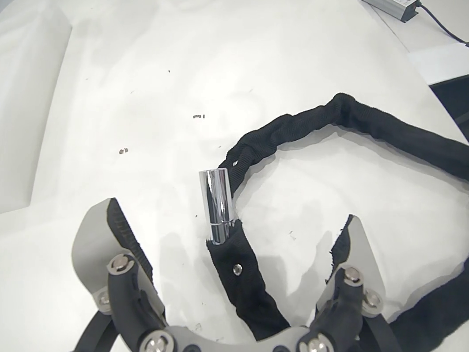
Q: How long is the chrome lock barrel near (x=216, y=204) at its longest point in cm? Roughly is fine.
A: 4 cm
Q: Check whether the width of the chrome lock barrel near (x=216, y=204) is under 4 cm.
A: yes
Q: Hey, which is nearer the camera, the table near (x=277, y=58) or the chrome lock barrel near (x=216, y=204)?
A: the chrome lock barrel
